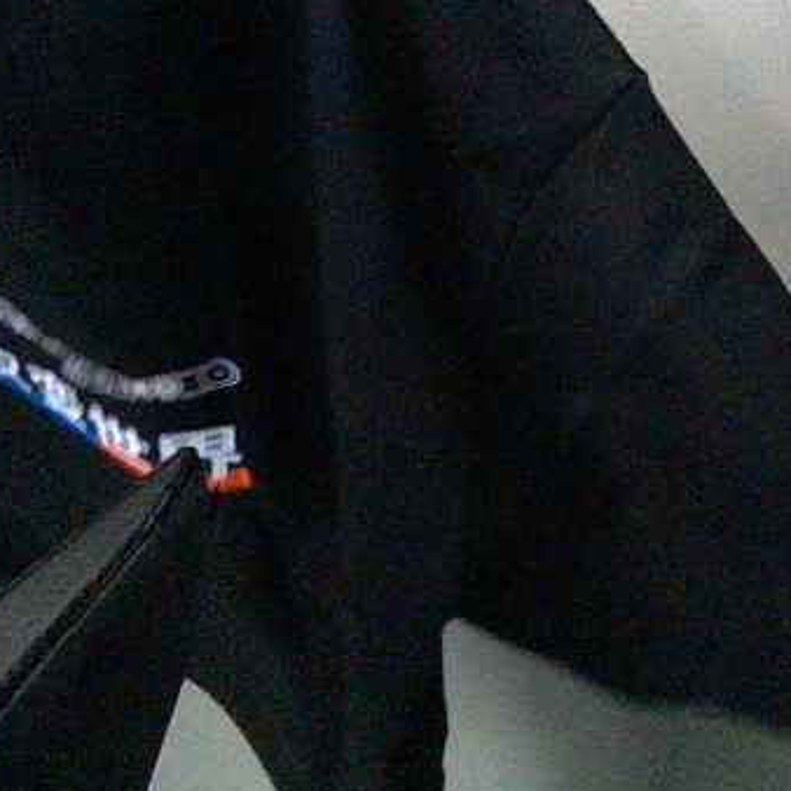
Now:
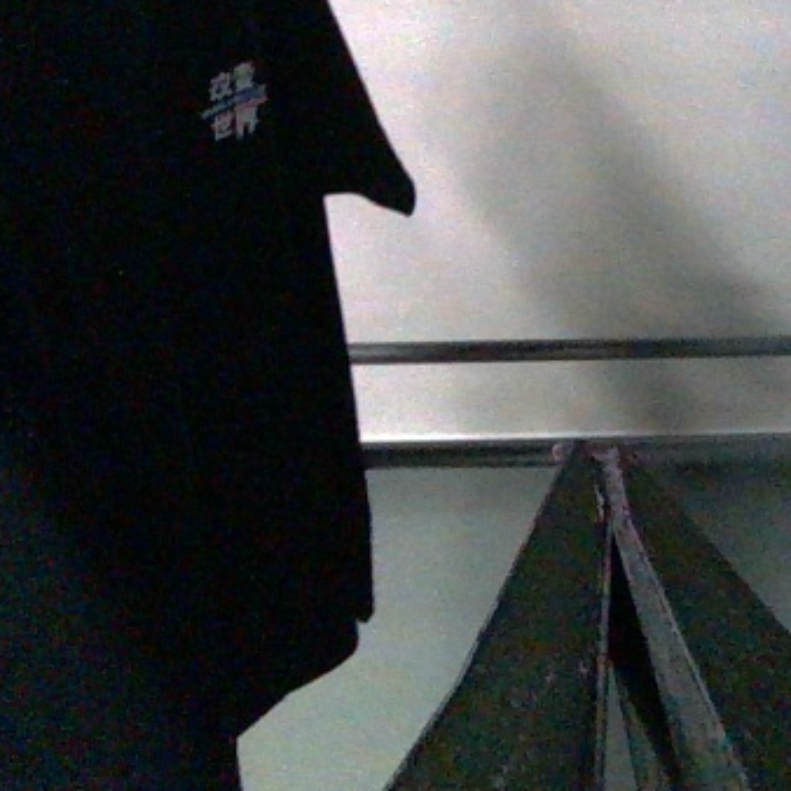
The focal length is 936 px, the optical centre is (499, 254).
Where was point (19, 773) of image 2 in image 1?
on the gripper
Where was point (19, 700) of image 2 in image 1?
on the gripper
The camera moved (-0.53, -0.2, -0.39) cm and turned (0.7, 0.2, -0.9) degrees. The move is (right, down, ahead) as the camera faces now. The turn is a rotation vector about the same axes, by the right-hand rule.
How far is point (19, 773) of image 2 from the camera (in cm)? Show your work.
Same point in image 1: it moves with the camera, so can't triangulate
Depth by eye ≈ 7.5 cm
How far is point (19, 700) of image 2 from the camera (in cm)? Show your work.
Same point in image 1: it moves with the camera, so can't triangulate
Depth by eye ≈ 7.4 cm
